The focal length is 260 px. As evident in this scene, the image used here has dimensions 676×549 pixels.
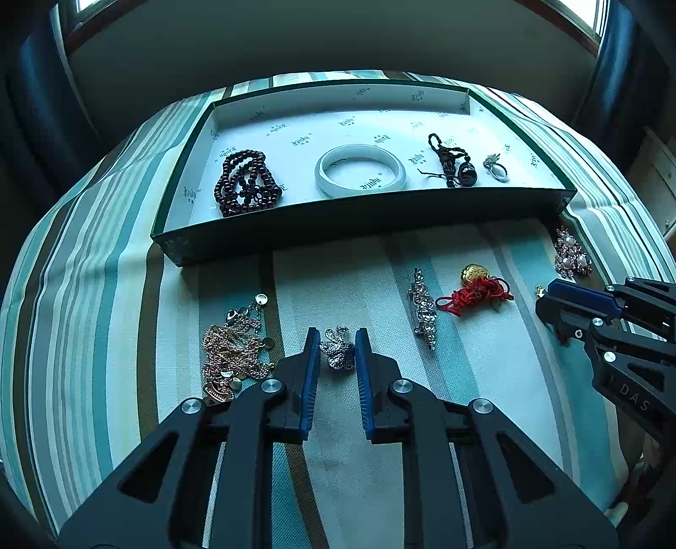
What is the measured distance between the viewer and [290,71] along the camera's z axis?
436 mm

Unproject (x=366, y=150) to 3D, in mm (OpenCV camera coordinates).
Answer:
(24, -103, 200)

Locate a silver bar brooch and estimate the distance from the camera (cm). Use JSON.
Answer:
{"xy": [423, 308], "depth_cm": 12.7}

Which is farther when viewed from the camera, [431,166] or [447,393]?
[431,166]

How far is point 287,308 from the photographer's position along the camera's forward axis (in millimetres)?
138

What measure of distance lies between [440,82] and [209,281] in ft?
1.84

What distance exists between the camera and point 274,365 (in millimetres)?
123

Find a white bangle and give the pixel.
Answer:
[359, 170]

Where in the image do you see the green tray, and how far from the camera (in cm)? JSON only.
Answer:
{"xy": [359, 220], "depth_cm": 14.7}

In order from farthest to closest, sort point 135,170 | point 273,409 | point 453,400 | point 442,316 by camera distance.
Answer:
point 135,170, point 442,316, point 453,400, point 273,409

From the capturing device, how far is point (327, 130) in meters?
0.23

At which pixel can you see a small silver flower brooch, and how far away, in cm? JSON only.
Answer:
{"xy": [338, 350], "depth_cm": 12.3}

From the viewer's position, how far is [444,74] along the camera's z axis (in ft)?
1.49

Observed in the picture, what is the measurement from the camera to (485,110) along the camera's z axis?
239mm

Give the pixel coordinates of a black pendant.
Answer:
[458,167]

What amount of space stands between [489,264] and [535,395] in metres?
0.09

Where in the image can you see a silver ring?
(497, 167)

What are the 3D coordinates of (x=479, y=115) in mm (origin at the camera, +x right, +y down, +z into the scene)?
(183, -204, 253)

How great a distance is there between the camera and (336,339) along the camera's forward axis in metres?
0.13

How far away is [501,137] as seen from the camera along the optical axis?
0.758ft

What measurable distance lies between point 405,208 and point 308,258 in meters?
0.07

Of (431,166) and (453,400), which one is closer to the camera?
(453,400)

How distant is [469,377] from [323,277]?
9.9 cm
